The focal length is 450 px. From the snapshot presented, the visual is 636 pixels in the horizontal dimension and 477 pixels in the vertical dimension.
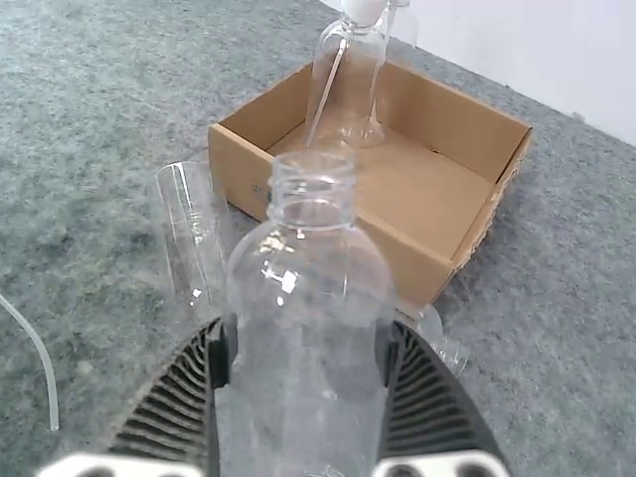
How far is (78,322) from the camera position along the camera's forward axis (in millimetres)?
224

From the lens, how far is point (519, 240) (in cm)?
30.9

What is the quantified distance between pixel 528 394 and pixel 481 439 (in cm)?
18.2

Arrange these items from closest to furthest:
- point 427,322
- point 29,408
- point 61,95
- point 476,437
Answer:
point 476,437 → point 29,408 → point 427,322 → point 61,95

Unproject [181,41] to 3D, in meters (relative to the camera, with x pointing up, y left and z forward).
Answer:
(0.177, 0.131, 0.401)

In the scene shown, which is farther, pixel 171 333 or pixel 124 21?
pixel 124 21

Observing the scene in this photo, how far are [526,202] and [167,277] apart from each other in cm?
25.8

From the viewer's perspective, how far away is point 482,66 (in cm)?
45.2

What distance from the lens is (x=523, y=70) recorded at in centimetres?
43.4

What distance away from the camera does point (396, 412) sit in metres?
0.092

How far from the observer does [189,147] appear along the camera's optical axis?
0.316m

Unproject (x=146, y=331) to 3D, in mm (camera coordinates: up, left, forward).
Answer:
(-46, 91, 226)

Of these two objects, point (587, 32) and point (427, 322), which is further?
point (587, 32)

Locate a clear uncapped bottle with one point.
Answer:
(303, 288)

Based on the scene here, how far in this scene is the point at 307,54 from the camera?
0.427 m

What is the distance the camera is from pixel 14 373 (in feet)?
0.673

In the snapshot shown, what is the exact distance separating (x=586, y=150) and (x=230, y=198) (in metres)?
0.316

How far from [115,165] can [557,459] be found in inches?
12.00
